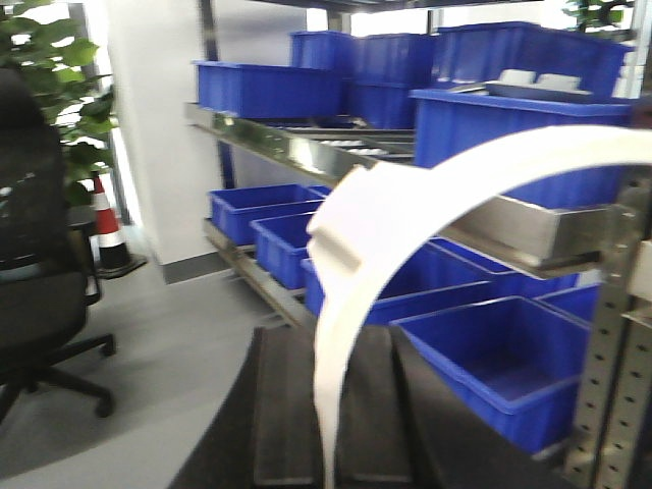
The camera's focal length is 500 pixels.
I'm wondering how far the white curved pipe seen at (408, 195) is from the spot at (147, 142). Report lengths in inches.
Roughly 92.9 inches.
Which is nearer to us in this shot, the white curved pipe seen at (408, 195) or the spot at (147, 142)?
I'd say the white curved pipe seen at (408, 195).
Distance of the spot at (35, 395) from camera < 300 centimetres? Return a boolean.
true
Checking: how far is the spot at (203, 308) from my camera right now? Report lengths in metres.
The spot at (203, 308) sits about 2.462 metres away.
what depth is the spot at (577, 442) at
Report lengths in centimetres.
92.0 centimetres.
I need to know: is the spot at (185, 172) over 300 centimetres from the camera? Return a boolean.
false
